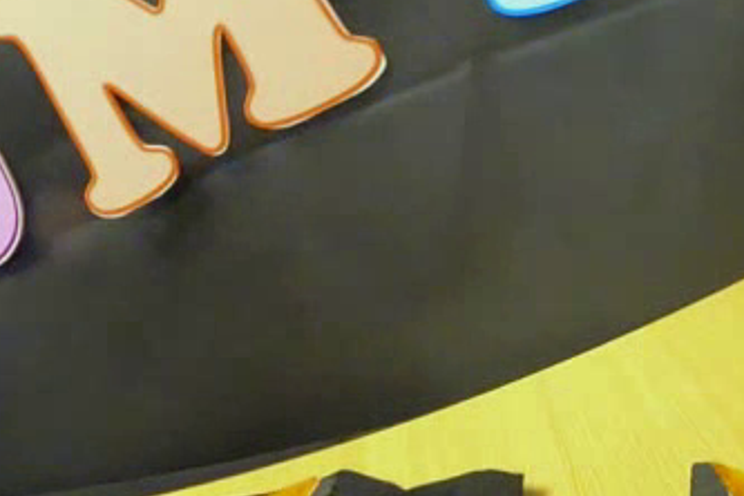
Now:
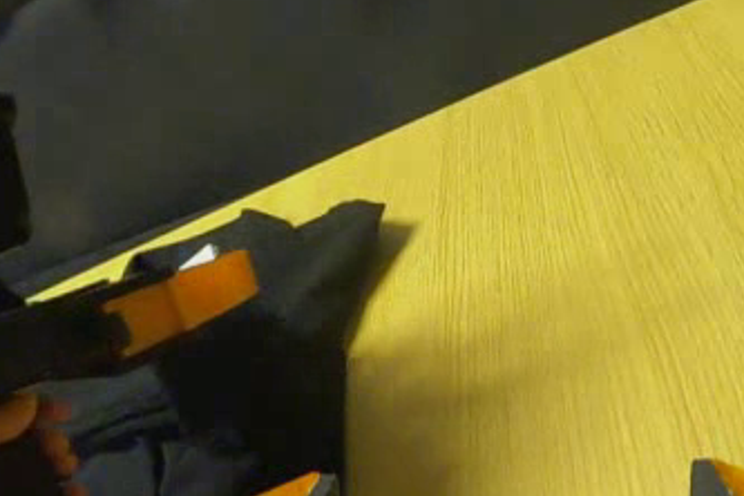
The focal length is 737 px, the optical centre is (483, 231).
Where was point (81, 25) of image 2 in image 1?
[140, 261]
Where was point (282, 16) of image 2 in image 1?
[363, 275]
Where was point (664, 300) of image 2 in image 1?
out of view
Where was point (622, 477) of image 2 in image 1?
out of view
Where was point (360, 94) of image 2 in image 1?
[436, 357]
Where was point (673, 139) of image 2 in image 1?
out of view
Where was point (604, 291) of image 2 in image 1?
out of view
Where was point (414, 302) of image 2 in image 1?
out of view
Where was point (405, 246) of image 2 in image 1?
out of view
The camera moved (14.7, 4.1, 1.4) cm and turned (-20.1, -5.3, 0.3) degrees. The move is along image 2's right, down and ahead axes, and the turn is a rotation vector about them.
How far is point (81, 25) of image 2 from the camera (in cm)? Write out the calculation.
Same point in image 1: (140, 261)
Lens distortion: too large to triangulate
Depth ≈ 69.2 cm
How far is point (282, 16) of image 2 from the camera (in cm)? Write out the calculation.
Same point in image 1: (363, 275)
Lens distortion: too large to triangulate
Depth ≈ 68.4 cm
